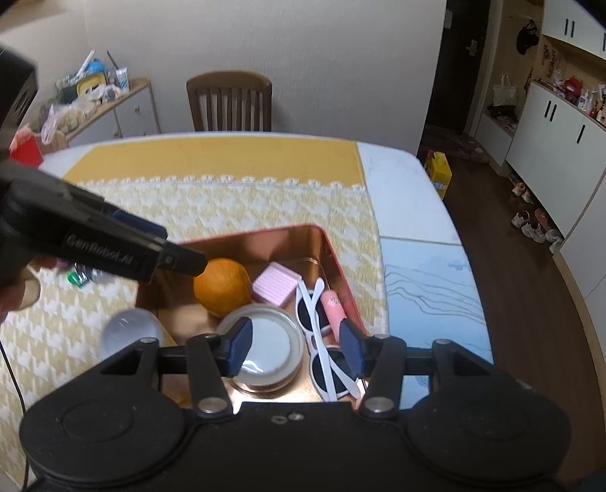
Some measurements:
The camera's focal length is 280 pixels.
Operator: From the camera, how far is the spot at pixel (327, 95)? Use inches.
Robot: 41.7 inches.
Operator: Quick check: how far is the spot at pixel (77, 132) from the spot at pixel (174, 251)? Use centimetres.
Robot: 91.4 centimetres.
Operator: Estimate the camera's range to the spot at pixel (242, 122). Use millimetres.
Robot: 1108 millimetres.
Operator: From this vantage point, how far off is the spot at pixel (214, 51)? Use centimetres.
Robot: 92.0 centimetres.
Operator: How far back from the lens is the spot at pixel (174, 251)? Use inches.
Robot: 6.2 inches.
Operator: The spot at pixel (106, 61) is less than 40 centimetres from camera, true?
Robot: Nope.
